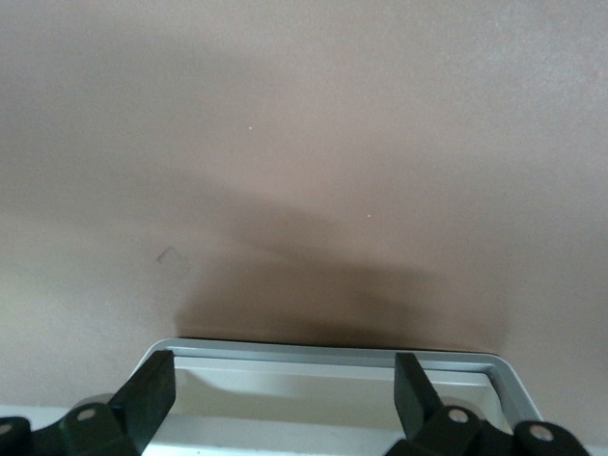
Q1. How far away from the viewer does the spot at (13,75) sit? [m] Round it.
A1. approximately 0.24 m

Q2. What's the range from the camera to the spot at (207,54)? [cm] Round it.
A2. approximately 23 cm

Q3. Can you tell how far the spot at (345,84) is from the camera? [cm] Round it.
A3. approximately 22 cm

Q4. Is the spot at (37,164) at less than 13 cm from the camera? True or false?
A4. false

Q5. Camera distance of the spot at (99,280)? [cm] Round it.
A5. approximately 30 cm

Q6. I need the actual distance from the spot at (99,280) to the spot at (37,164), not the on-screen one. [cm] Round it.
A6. approximately 10 cm

